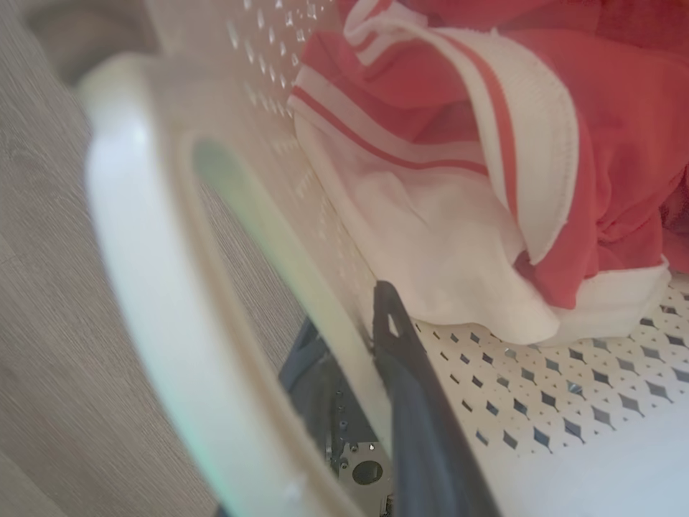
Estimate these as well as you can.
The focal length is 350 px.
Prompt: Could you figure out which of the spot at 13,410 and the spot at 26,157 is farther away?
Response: That's the spot at 13,410.

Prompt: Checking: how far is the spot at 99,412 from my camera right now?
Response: Looks like 0.449 m.

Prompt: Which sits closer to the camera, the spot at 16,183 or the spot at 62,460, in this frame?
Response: The spot at 16,183 is closest.

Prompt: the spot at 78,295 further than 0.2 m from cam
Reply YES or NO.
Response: YES

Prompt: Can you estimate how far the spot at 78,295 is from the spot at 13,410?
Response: Around 0.179 m, point to point.

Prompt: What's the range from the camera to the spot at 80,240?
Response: About 0.399 m.

